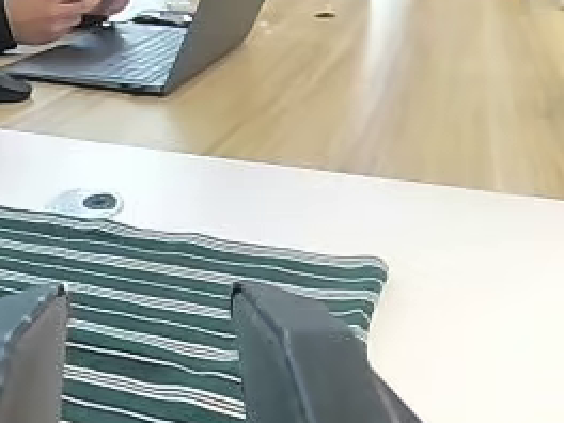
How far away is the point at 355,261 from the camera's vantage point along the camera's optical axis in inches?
16.69

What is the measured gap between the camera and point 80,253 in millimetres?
408

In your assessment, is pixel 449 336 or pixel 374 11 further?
pixel 374 11

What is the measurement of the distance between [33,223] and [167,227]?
97 millimetres

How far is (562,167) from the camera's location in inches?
24.21

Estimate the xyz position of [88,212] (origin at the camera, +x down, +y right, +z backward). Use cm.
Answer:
(-0.1, -14.0, -46.1)

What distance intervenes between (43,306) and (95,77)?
74.0 cm

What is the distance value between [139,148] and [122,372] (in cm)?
31.1

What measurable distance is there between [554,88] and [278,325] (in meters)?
0.82

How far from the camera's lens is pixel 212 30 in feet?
2.77

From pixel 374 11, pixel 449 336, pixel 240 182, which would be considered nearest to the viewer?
pixel 449 336

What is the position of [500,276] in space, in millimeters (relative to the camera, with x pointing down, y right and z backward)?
(41, 128, -431)

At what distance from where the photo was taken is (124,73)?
79.3 cm

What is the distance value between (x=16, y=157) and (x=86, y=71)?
278mm

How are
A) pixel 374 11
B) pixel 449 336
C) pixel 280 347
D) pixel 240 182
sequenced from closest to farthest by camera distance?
pixel 280 347 → pixel 449 336 → pixel 240 182 → pixel 374 11

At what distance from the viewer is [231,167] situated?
0.55m

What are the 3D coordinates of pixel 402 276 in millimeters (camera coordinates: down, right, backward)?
(41, 71, -420)

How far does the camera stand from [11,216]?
44.3 cm

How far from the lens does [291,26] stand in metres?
1.13

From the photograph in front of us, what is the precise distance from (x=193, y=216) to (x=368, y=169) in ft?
0.60

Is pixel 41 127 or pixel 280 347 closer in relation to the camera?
pixel 280 347

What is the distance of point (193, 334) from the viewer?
34.2 centimetres
